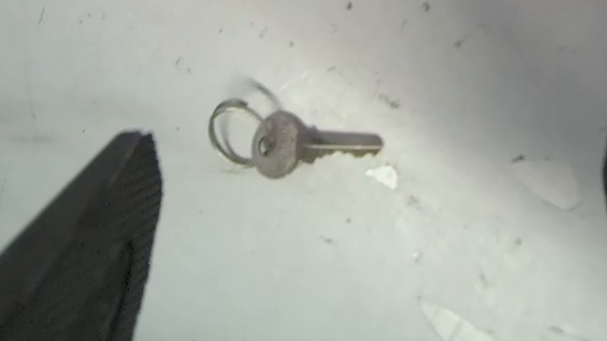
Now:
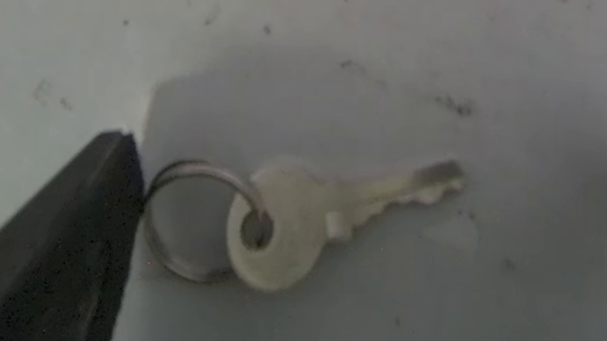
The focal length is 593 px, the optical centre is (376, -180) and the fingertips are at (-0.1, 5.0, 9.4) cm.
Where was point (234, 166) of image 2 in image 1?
[260, 108]
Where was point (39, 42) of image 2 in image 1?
[179, 36]
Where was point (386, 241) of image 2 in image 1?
[340, 170]
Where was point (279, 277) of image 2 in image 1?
[275, 172]
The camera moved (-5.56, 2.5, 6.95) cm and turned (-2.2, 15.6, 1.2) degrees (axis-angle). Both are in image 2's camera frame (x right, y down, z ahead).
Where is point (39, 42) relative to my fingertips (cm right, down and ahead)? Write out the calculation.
In image 1: (179, 36)
Lens distortion: small
Without the rotation = (179, 36) rotated by (2.2, -15.6, -1.2) degrees = (-14, 45)
Parallax in x = -14 - 39 = -53 px
Pixels from centre = -14 - 376 = -390 px
Depth = (focal length * move right - pixels from centre * move ahead) / parallax = (593 * (-5.56) - (-390) * 6.95) / (-53) = (-3297.08 - (-2710.5)) / (-53) = -586.58 / (-53) = 11.1 cm
Right of the camera ~ -6.3 cm
Down from the camera ~ 3.9 cm
Offset = (right, down, depth) - fingertips = (-6.3, 3.9, 11.1) - (-0.1, 5.0, 9.4) = (-6.2, -1.1, 1.7) cm
Would closing now pinch that exact spot? no
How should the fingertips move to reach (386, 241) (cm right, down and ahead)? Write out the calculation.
In image 1: (340, 170)
Lens distortion: small
Without the rotation = (340, 170) rotated by (2.2, -15.6, -1.2) degrees = (181, 160)
Parallax in x = 181 - 386 = -205 px
Pixels from centre = 181 - 376 = -195 px
Depth = (focal length * move right - pixels from centre * move ahead) / parallax = (593 * (-5.56) - (-195) * 6.95) / (-205) = (-3297.08 - (-1355.25)) / (-205) = -1941.83 / (-205) = 9.5 cm
Right of the camera ~ 0.2 cm
Down from the camera ~ 6.3 cm
Offset = (right, down, depth) - fingertips = (0.2, 6.3, 9.5) - (-0.1, 5.0, 9.4) = (0.3, 1.3, 0.1) cm
Would closing now pinch that exact spot? maybe
